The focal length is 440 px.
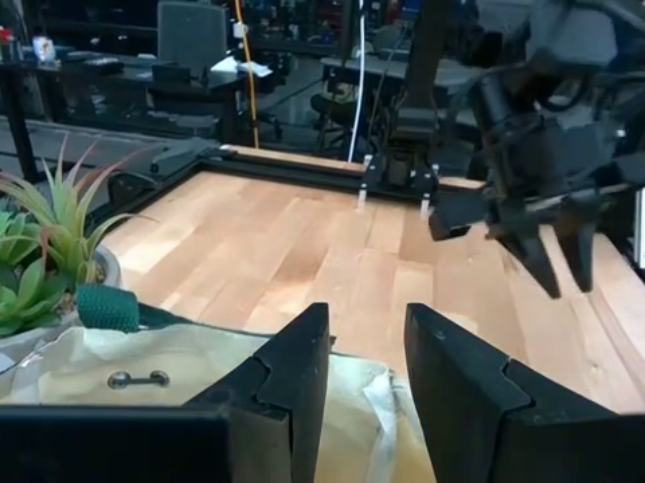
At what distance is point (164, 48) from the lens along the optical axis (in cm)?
221.8

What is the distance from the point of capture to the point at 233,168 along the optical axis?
819 mm

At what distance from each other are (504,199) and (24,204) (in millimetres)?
351

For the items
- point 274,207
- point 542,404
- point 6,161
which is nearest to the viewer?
point 542,404

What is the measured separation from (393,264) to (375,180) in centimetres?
25.1

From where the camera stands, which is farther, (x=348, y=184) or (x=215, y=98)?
(x=215, y=98)

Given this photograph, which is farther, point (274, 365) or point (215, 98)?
point (215, 98)

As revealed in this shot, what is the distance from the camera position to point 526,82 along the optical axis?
0.343 m

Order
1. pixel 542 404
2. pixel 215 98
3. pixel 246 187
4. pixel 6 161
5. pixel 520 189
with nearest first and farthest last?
pixel 542 404 < pixel 520 189 < pixel 246 187 < pixel 215 98 < pixel 6 161

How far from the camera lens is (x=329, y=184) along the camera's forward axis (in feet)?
2.618

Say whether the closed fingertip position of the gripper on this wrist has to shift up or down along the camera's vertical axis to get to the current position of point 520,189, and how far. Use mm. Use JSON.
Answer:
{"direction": "up", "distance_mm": 63}

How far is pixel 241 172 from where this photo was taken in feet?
2.683

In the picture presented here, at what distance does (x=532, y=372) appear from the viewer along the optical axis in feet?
0.228

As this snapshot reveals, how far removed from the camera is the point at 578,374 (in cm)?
41.4

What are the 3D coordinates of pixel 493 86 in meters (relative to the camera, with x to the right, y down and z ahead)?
(0.148, -0.134, 0.375)

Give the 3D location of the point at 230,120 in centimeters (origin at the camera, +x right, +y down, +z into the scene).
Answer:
(-51.5, -67.9, 243.9)

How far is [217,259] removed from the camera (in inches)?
21.62

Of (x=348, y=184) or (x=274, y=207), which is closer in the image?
(x=274, y=207)

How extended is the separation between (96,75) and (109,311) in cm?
217.4

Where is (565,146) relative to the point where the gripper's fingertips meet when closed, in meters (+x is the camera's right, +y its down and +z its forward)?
(0.172, -0.092, 0.216)

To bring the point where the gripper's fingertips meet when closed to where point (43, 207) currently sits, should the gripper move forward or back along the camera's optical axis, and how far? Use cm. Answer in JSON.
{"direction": "forward", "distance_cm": 14.8}

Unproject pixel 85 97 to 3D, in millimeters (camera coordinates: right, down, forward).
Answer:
(-1867, -1137, 3420)

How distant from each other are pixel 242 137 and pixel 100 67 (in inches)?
31.42

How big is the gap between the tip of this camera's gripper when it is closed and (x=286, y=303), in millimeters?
378

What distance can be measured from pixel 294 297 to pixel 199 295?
0.105 metres

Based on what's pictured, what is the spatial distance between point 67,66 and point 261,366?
243.3cm

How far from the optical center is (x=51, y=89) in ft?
11.157
